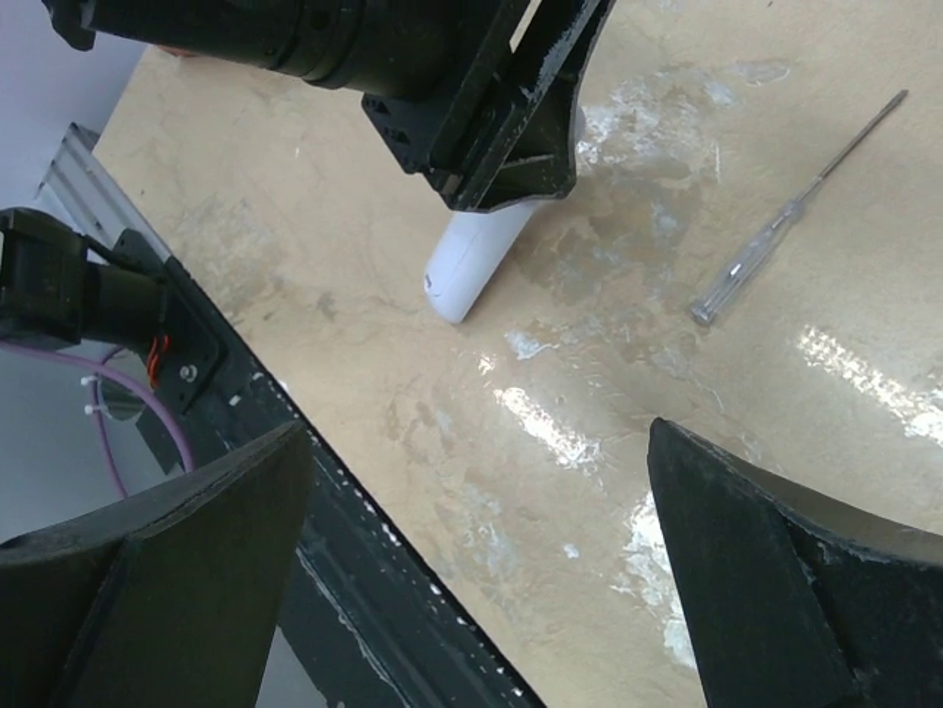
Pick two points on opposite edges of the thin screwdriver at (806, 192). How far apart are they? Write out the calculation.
Real span ≈ 12.3 cm
Opposite edges: (695, 320), (875, 115)
Span in pixels = √((875 - 695)² + (320 - 115)²) = 273 px
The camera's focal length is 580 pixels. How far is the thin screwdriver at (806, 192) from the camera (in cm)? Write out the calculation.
Depth = focal length × real span / span in pixels = 580 × 12.3 / 273 = 26.1 cm
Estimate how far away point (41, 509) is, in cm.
55.1
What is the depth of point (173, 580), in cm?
8.3
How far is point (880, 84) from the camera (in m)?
0.267
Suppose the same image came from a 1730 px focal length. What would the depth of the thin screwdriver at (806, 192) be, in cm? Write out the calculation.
Depth = focal length × real span / span in pixels = 1730 × 12.3 / 273 = 77.9 cm
